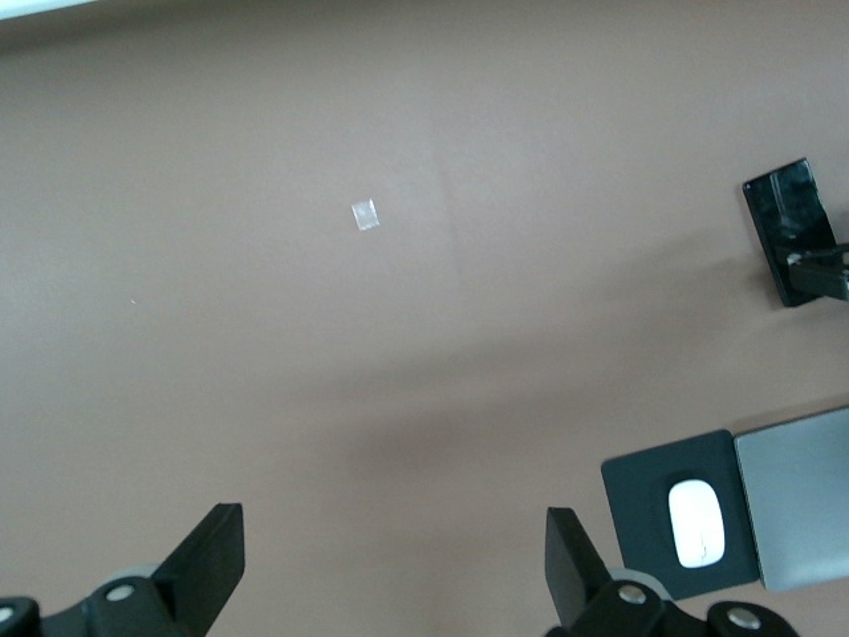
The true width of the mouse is 6.0 cm.
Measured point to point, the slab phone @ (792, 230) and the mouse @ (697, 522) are 36.1 cm apart.
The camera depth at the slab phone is 58.2 cm.
